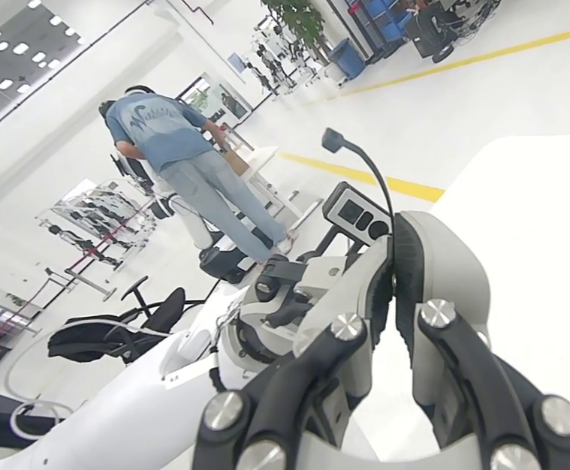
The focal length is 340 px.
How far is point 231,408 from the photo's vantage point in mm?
78

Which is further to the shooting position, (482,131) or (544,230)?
(482,131)

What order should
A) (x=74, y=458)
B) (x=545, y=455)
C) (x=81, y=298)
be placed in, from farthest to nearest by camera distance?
(x=81, y=298) > (x=74, y=458) > (x=545, y=455)

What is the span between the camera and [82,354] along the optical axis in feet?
8.443

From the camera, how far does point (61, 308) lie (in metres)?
5.962

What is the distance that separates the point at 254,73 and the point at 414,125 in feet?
14.994

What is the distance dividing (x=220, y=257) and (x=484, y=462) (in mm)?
3115

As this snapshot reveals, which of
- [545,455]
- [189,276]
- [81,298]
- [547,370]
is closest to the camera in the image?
[545,455]

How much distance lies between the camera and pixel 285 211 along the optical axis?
137.79 inches

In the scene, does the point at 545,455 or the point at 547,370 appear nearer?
the point at 545,455

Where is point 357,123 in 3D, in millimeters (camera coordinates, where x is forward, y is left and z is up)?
(3878, -858, 1316)

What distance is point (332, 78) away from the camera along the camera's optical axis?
225.70 inches

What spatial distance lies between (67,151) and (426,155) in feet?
18.694

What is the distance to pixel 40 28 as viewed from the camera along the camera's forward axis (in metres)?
6.191

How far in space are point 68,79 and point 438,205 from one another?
22.540 ft

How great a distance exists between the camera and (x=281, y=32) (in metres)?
5.853

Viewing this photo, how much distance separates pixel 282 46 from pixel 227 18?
3.300 feet

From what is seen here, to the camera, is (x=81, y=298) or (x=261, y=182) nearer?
(x=261, y=182)

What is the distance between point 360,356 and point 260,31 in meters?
7.042

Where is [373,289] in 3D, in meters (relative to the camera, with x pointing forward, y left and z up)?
(0.098, -0.027, -0.016)

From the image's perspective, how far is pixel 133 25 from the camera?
6.335 meters

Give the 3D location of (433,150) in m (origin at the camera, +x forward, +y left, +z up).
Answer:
(2.196, -1.048, 0.607)

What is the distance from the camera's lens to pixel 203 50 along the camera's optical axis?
21.354 ft
